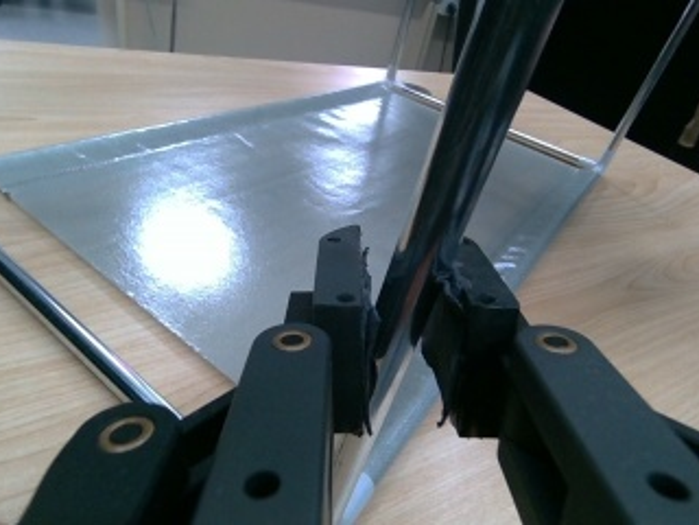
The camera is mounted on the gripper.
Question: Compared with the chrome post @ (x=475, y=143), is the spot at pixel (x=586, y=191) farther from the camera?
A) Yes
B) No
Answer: A)

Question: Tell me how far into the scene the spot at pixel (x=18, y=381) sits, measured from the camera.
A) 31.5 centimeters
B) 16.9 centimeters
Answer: B)

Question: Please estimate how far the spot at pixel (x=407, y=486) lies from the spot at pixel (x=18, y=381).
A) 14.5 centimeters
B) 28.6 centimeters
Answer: A)

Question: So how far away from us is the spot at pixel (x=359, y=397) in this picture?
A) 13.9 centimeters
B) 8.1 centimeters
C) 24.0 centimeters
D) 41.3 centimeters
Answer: B)

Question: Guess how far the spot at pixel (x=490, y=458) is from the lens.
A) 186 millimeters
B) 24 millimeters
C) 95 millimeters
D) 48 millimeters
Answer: A)

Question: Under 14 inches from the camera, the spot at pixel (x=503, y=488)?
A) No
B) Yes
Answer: B)

